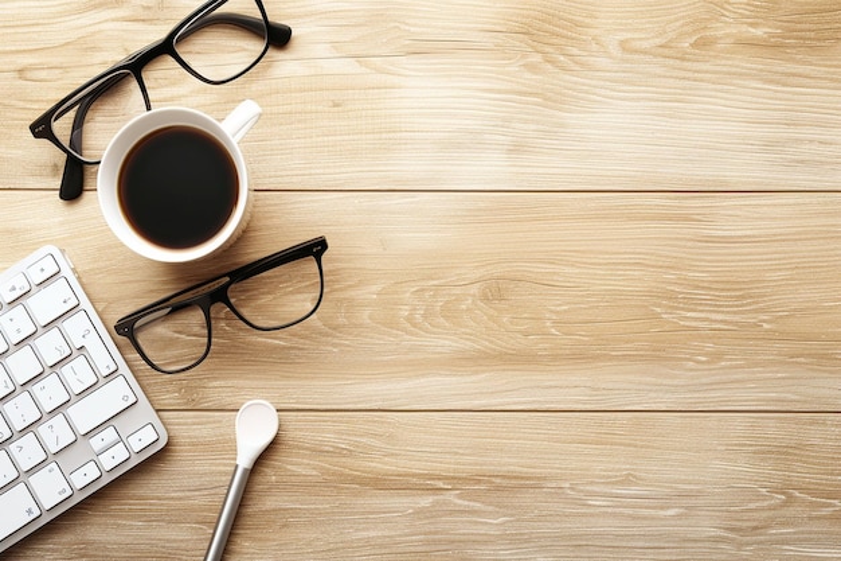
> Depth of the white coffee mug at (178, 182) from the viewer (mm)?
around 715 millimetres
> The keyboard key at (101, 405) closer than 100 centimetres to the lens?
yep
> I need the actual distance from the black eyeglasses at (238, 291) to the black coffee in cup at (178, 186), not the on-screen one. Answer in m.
around 0.08 metres
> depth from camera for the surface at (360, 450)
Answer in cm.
around 76 centimetres
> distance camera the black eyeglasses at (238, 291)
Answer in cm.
around 75 centimetres
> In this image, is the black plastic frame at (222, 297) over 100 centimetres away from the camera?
nope
